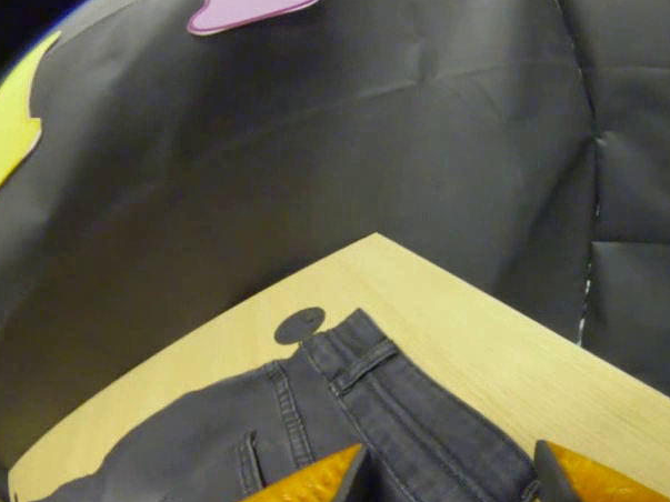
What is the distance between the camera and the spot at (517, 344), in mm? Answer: Maybe 179 mm.
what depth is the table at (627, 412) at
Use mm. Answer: It's roughly 100 mm from the lens.
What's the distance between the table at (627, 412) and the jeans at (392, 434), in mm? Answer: approx 117 mm
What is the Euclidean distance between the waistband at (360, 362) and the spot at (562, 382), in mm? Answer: About 127 mm.
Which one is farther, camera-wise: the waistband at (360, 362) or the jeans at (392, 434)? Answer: It would be the waistband.
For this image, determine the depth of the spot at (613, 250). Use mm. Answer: The depth is 478 mm.
